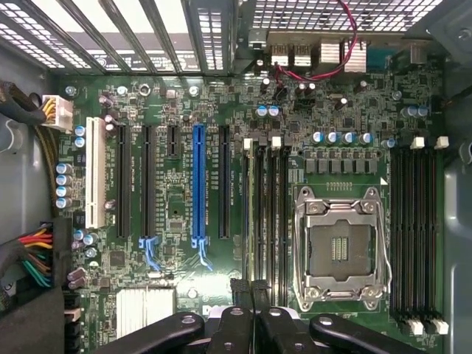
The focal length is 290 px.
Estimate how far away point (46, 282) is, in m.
0.210
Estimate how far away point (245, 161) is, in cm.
23.9
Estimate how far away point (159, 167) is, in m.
0.239
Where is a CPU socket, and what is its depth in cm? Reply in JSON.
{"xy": [340, 258], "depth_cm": 24.1}
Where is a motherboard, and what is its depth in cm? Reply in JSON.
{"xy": [200, 184], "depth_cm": 23.3}
